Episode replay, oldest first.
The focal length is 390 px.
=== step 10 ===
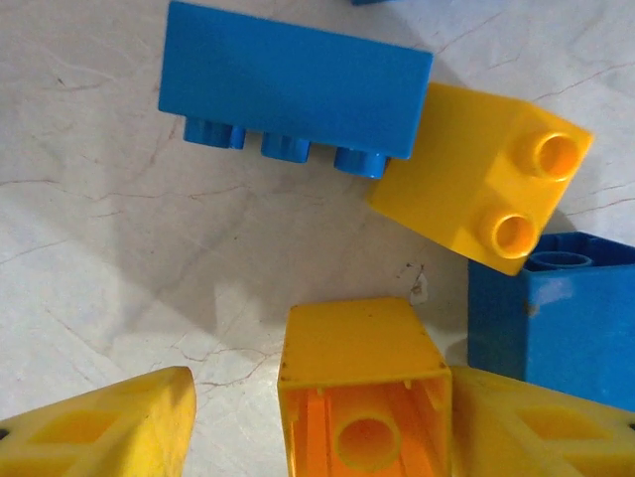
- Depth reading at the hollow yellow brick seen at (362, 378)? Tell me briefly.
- 0.076 m or so.
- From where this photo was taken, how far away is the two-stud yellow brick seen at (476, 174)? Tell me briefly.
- Depth: 0.077 m.
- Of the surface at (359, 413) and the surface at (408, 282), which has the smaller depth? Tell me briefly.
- Closer: the surface at (359, 413)
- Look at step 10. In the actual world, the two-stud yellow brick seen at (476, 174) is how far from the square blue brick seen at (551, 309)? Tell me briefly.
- It's about 0.032 m.
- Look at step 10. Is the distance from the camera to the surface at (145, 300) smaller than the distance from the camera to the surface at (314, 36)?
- no
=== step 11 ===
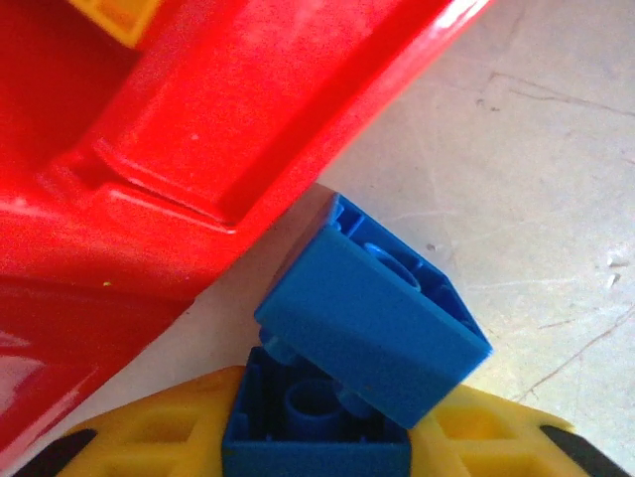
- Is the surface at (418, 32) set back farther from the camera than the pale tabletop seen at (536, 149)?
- no
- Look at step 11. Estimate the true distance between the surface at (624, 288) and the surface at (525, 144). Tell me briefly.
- Looks like 0.039 m.
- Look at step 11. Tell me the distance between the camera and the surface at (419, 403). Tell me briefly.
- Somewhere near 0.061 m.
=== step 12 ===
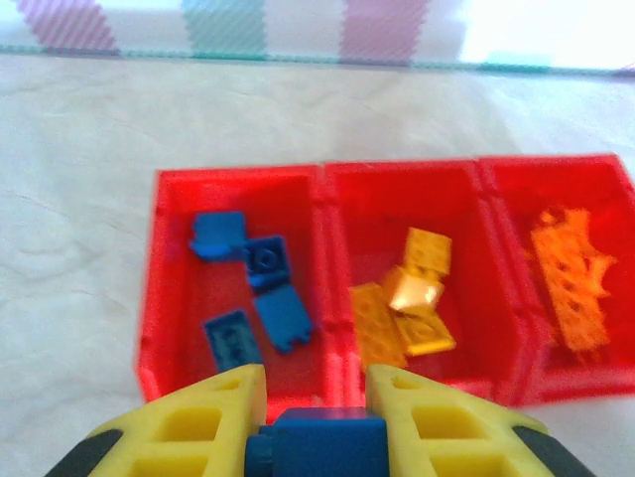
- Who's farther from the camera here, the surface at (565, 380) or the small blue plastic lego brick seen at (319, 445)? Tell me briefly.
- The surface at (565, 380), I'd say.
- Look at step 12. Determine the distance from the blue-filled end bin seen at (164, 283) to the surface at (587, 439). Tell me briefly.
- Close to 0.332 m.
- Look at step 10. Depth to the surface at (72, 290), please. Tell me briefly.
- The camera is 0.111 m from the surface at (72, 290).
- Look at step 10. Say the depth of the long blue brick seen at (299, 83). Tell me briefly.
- Approximately 0.070 m.
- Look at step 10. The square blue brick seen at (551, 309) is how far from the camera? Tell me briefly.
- Somewhere near 0.079 m.
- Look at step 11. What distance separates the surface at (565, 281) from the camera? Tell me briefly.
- The camera is 0.085 m from the surface at (565, 281).
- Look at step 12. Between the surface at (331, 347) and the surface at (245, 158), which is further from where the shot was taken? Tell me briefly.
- The surface at (245, 158).
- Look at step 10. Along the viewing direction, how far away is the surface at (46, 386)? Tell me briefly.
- It's roughly 0.118 m from the lens.
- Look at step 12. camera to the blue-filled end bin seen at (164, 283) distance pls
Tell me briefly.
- It's about 0.259 m away.
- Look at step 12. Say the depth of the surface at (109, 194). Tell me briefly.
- The depth is 0.362 m.
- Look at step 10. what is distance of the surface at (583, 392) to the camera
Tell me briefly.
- Close to 0.082 m.
